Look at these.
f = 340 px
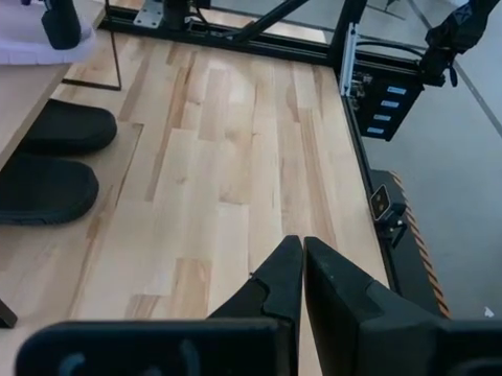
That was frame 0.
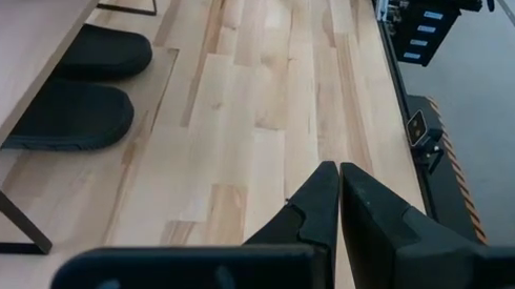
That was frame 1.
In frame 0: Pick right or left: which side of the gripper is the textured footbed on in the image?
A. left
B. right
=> A
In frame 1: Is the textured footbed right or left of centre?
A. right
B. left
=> B
